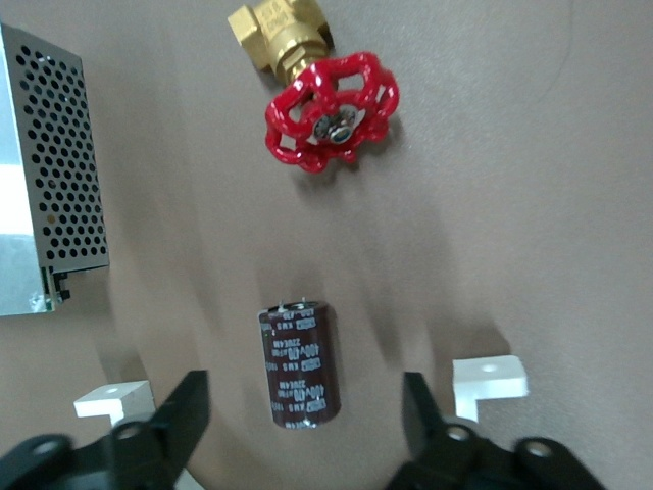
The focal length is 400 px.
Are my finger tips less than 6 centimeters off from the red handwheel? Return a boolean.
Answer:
false
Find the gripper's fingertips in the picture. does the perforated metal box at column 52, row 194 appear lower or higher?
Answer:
higher
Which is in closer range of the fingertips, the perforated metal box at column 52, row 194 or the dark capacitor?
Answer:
dark capacitor
